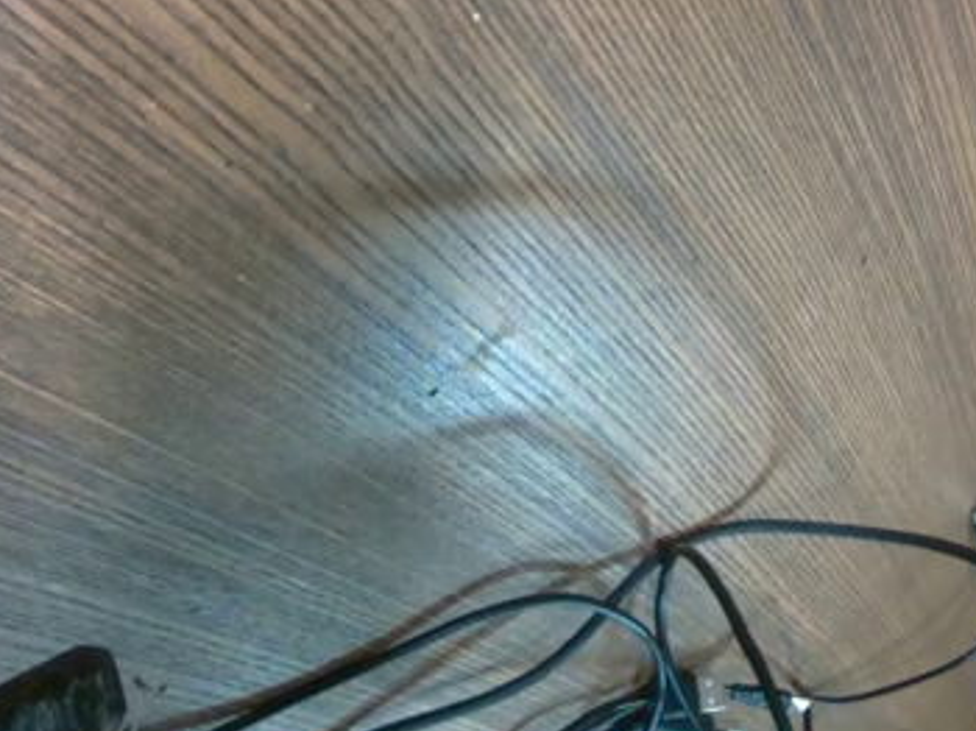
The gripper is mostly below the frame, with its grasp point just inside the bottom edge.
With respect to the gripper tips, the lateral displacement of the knot seen at (665, 707) is 3.5 centimetres right.
Measured along the approach axis, the fingertips are short of the knot seen at (665, 707) by 17.3 centimetres.
